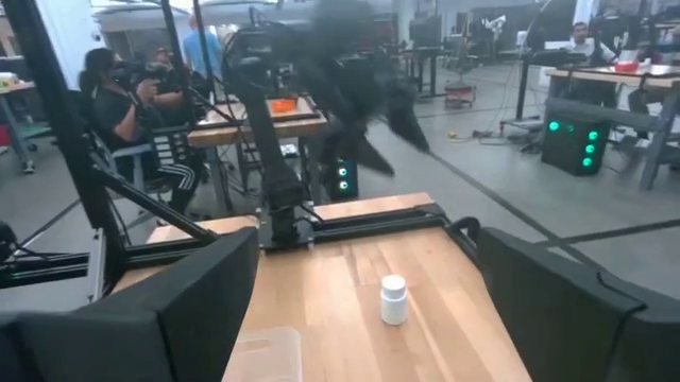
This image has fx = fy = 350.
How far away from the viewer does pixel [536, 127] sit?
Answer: approx. 148.9 inches
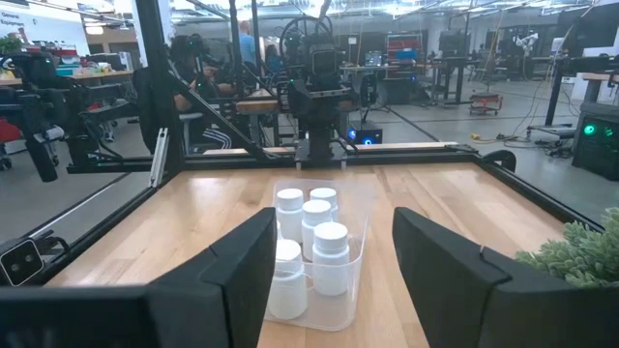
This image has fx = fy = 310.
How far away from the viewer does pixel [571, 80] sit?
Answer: approx. 148.1 inches
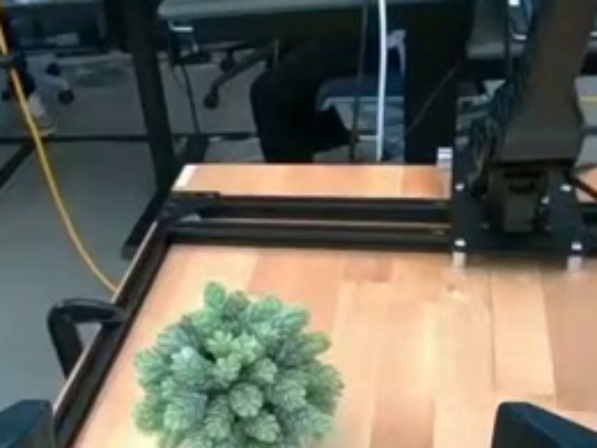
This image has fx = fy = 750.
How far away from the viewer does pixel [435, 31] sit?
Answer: approx. 42.1 inches
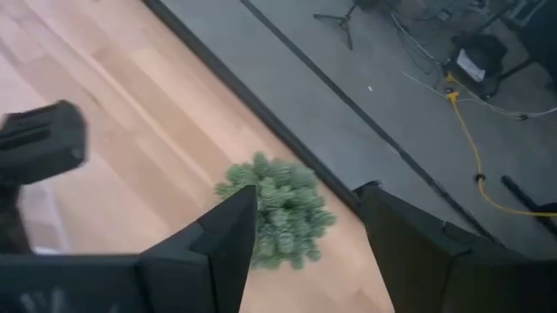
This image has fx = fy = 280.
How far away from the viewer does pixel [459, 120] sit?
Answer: approx. 94.6 inches
